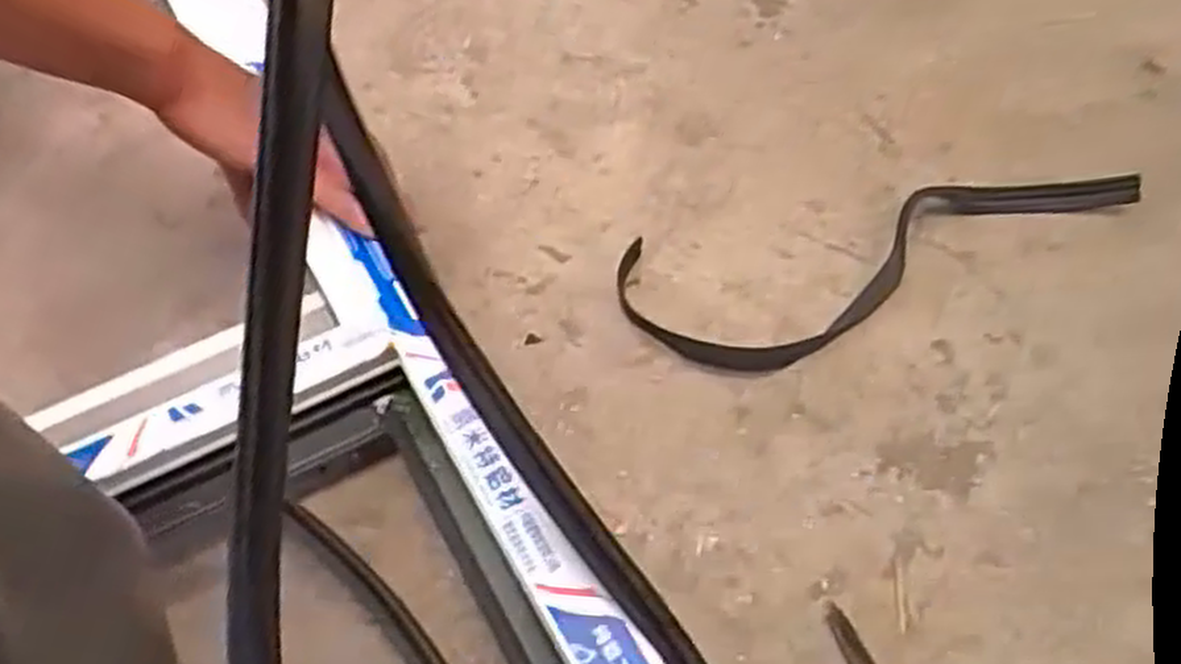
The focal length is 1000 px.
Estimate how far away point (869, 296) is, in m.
0.711
